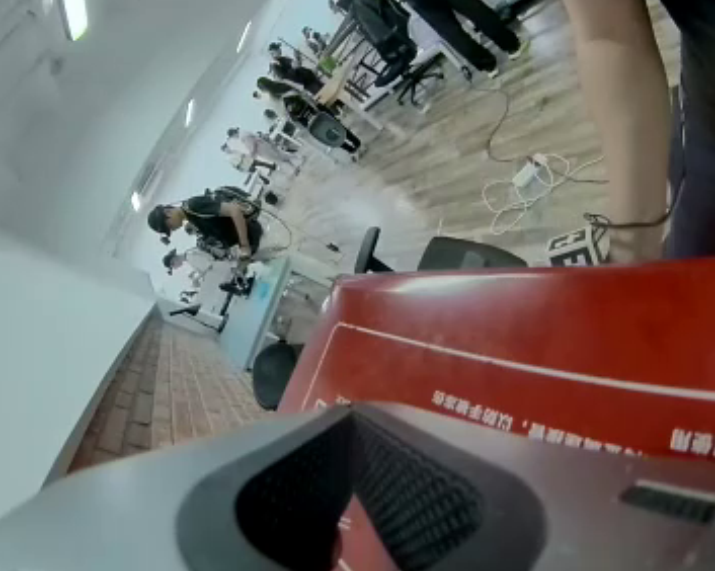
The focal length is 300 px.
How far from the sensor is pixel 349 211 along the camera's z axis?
10.796ft

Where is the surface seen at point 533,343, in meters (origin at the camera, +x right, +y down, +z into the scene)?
(0.053, 0.018, 0.085)

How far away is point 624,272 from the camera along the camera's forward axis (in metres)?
0.069

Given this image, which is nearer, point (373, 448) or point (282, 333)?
point (373, 448)

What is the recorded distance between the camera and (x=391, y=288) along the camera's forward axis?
0.155 metres

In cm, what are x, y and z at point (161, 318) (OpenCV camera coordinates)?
(-185.8, 35.1, 259.8)

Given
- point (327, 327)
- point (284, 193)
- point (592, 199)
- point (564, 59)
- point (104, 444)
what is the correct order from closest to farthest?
point (327, 327)
point (104, 444)
point (592, 199)
point (564, 59)
point (284, 193)

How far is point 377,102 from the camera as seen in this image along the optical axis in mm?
4064

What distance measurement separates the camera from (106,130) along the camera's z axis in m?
2.216

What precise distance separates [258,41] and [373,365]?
4640mm

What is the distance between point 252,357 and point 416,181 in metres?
2.034

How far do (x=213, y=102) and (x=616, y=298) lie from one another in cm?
448.5

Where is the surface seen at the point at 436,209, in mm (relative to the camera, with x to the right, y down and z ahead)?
(632, -598, 2332)

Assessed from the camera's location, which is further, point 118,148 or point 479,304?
point 118,148

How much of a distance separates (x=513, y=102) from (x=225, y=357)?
3028mm

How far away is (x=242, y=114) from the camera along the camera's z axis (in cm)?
367.0

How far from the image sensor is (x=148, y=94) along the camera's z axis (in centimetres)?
232.3

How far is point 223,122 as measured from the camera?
11.681 feet

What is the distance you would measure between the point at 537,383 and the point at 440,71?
417.3 centimetres

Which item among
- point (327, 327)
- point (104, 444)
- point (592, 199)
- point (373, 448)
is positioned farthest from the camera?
point (592, 199)

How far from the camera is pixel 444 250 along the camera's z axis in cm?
116.9

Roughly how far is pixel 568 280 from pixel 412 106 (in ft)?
12.981

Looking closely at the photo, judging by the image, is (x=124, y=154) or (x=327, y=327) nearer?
(x=327, y=327)
